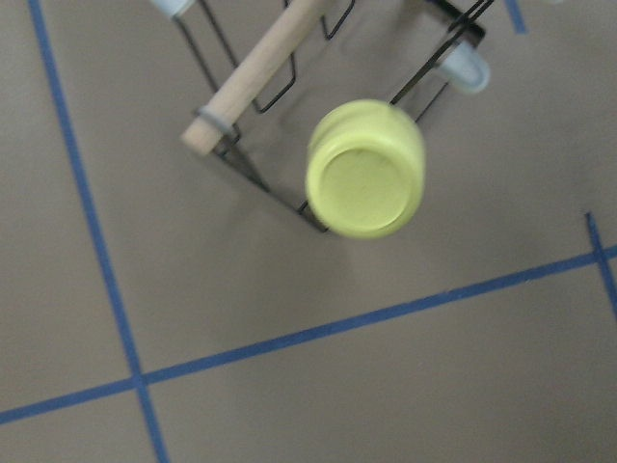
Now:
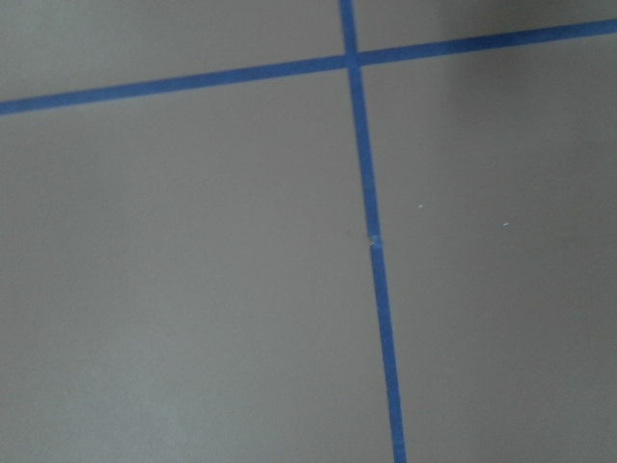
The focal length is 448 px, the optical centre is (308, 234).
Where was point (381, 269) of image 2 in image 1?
out of view
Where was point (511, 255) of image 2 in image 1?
out of view
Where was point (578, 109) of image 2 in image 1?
[341, 398]
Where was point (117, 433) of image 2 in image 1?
out of view
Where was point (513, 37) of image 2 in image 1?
[271, 344]
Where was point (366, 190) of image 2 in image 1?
out of view
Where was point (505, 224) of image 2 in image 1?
out of view
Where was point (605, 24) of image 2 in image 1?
[350, 321]
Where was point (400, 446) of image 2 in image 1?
out of view
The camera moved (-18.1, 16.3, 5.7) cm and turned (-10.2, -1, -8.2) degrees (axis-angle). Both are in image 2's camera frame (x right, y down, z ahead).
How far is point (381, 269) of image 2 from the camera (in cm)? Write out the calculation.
Match in image 1: out of view, so can't triangulate
Depth ≈ 34.8 cm
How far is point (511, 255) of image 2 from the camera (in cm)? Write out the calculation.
Match in image 1: out of view, so can't triangulate
Depth ≈ 34.5 cm
